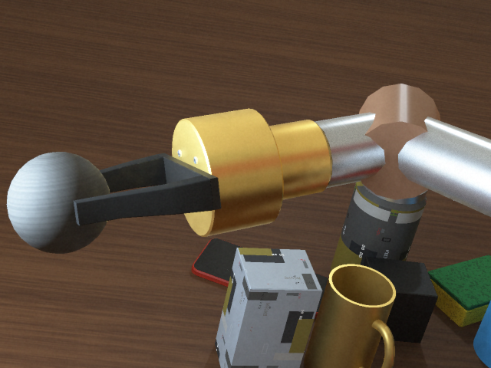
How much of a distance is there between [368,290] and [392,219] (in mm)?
107

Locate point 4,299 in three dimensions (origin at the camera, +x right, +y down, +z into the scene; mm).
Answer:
(-252, 121, 927)

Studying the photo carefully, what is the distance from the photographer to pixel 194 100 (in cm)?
141.3

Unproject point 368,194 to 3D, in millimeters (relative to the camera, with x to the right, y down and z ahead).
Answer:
(138, 12, 993)

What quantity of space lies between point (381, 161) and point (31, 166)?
0.249 meters

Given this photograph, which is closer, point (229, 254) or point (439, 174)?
point (439, 174)

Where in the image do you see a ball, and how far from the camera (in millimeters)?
(53, 202), 547 millimeters

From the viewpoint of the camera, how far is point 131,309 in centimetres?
95.2

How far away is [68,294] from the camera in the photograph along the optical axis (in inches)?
37.55

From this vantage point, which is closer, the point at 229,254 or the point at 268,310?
the point at 268,310

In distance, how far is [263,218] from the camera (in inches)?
23.94

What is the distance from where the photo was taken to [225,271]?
1.028m

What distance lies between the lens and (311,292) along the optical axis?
831 millimetres

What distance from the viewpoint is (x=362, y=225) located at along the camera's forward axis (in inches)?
39.59

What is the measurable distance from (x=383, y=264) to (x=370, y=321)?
14.4cm

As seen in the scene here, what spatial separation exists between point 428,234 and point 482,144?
2.033 ft

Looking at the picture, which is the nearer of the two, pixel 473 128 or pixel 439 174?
pixel 439 174

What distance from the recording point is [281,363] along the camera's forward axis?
2.867ft
